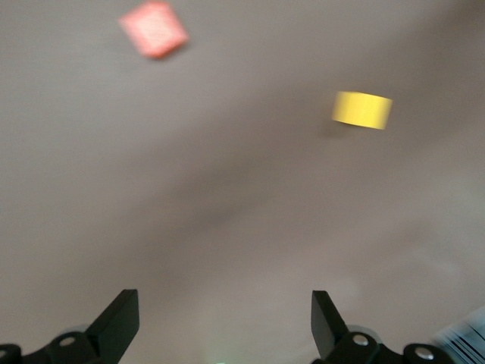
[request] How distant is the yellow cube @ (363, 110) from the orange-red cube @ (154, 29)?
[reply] 33.0 centimeters.
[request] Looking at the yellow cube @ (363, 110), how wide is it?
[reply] 5.3 centimeters.
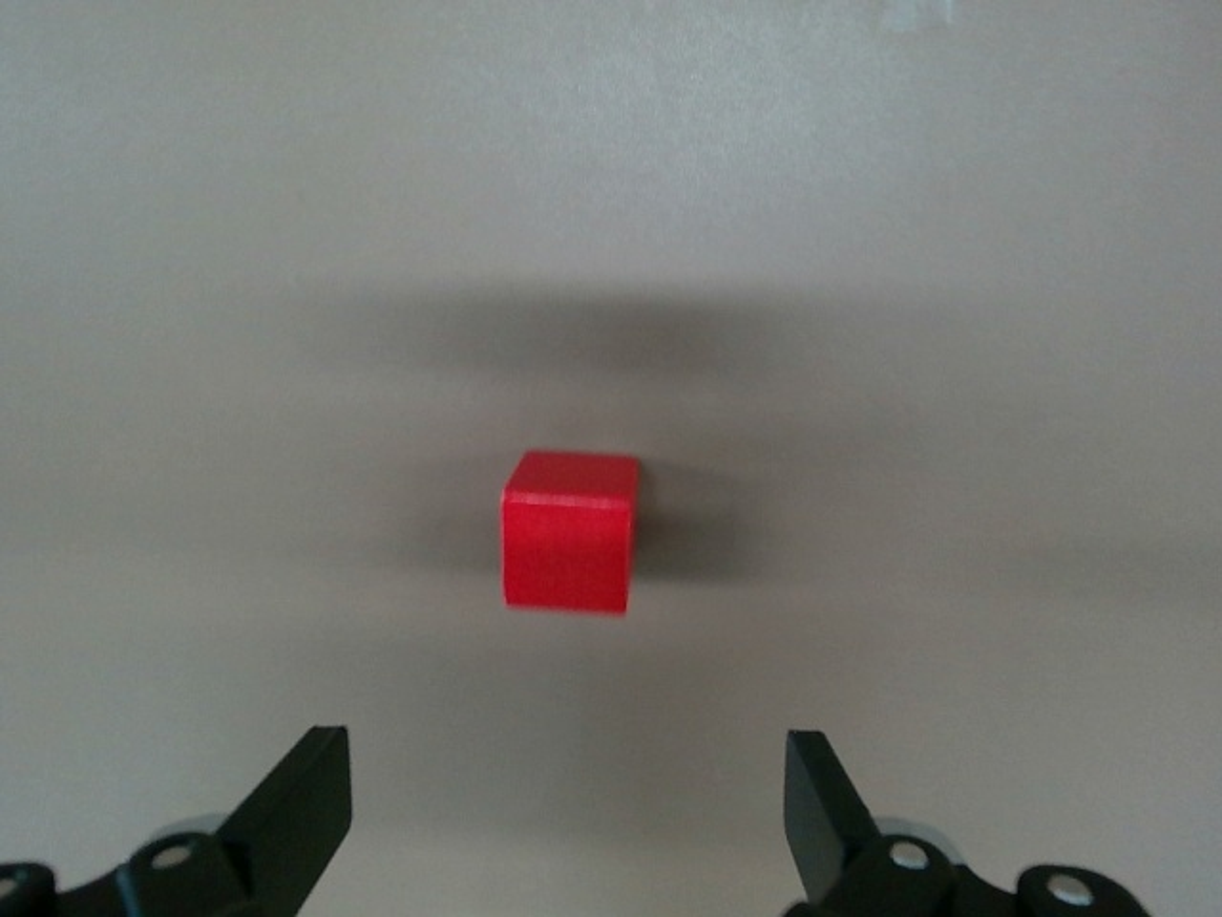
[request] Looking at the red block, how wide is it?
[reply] 4.9 centimeters.
